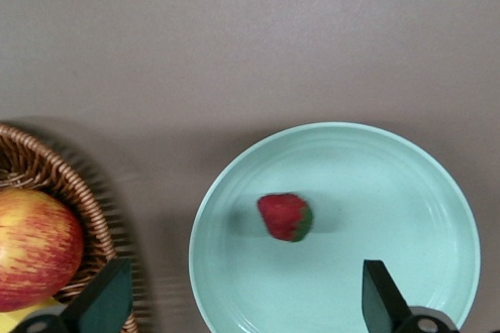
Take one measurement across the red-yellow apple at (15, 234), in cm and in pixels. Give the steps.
Real size ≈ 7.2 cm
Edges: (15, 189), (15, 309)
Apparent size = 309 − 189 = 120 px
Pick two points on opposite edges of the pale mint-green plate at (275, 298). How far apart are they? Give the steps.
Real size ≈ 19.1 cm
Edges: (191, 240), (478, 240)
Apparent size = 478 − 191 = 287 px
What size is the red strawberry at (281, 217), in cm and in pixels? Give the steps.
Real size ≈ 3.1 cm
Edges: (265, 225), (308, 206)
Apparent size = √((308 − 265)² + (225 − 206)²) = 47 px
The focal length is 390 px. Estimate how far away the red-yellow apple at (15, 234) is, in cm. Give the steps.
Distance = focal length × real size ÷ apparent size = 390 × 7.2 ÷ 120 = 23.4 cm
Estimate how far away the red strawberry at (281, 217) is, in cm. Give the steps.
Distance = focal length × real size ÷ apparent size = 390 × 3.1 ÷ 47 = 25.7 cm
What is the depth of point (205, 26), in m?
0.274
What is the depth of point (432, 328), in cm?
10.2
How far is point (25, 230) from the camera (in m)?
0.230
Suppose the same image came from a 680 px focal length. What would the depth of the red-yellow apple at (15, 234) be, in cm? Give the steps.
Distance = focal length × real size ÷ apparent size = 680 × 7.2 ÷ 120 = 40.8 cm
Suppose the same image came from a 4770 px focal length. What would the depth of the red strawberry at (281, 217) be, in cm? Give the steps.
Distance = focal length × real size ÷ apparent size = 4770 × 3.1 ÷ 47 = 314.6 cm
